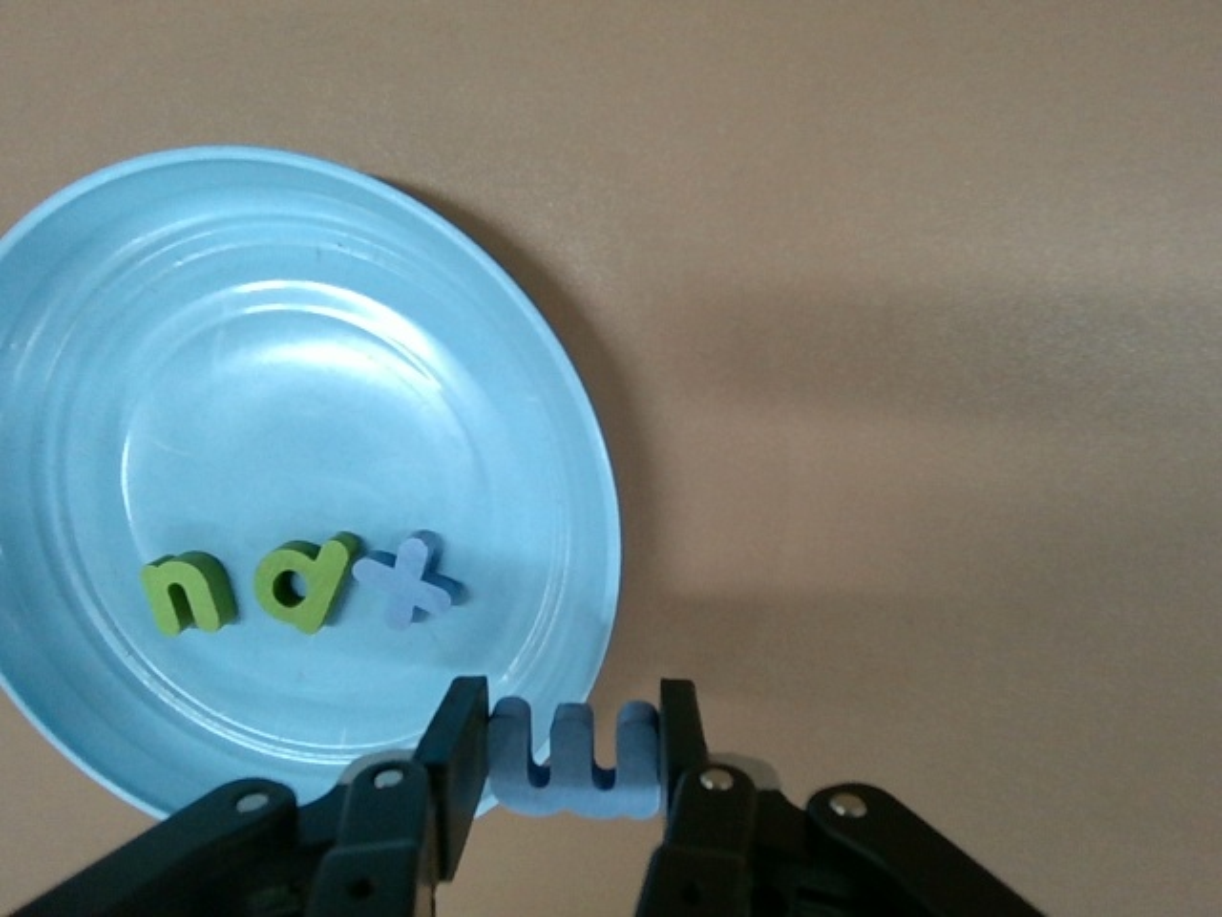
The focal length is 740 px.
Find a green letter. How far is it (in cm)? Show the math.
Location: (319, 568)
Opposite edges: (270, 554), (340, 589)
Size in pixels = √((340 - 270)² + (589 - 554)²) = 78 px
Real size ≈ 2.3 cm
Distance from the camera = focal length · real size / size in pixels = 740 · 2.3 / 78 = 21.8 cm
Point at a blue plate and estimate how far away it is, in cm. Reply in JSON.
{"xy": [260, 354], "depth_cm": 21.1}
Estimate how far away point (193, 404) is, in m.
0.22
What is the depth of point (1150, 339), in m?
0.19
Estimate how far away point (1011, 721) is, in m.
0.21
